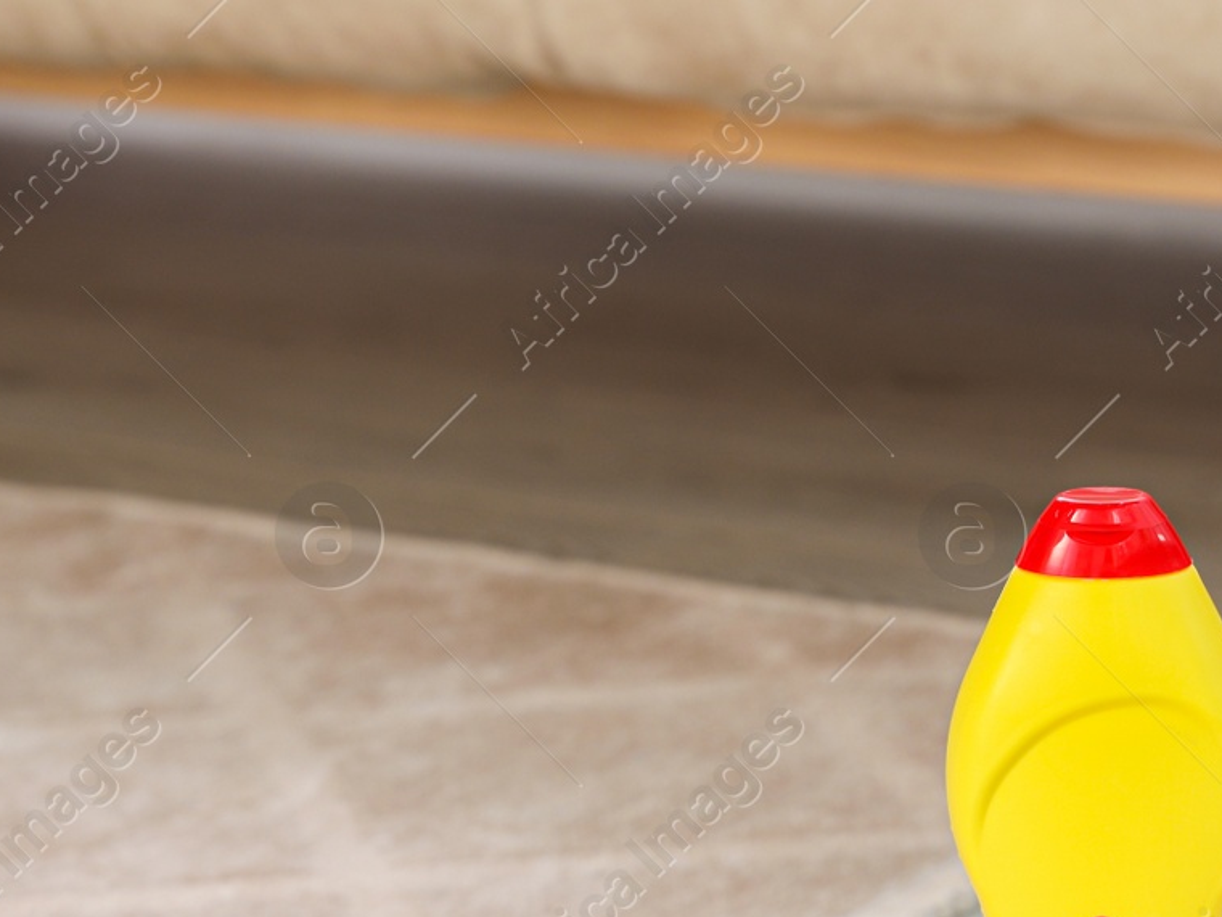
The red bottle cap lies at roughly 776 millimetres from the camera.
